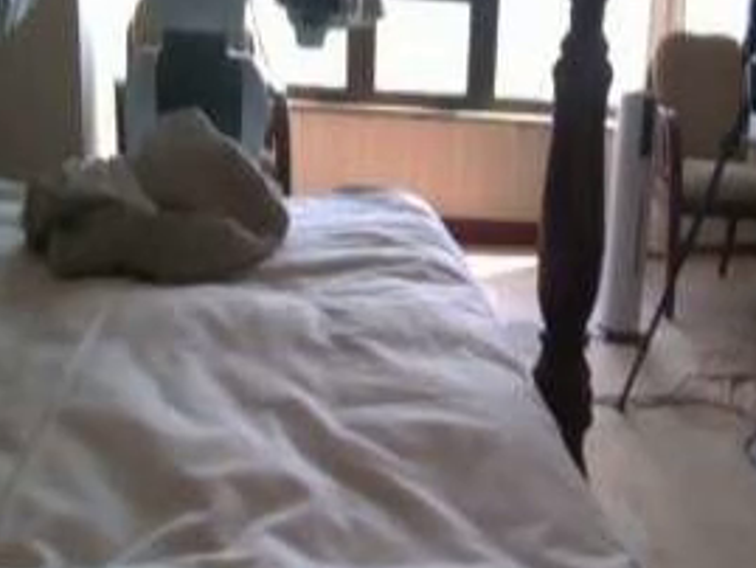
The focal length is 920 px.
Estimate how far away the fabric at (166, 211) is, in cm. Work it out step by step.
True span ≈ 28.7 cm
Opposite edges: (52, 268), (254, 169)
Span in the image = √((254 - 52)² + (268 - 169)²) = 225 px
Distance = focal length · true span / span in the image = 920 · 28.7 / 225 = 117.4 cm
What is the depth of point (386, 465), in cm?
69.2
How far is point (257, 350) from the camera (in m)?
0.885
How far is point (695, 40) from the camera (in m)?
4.186
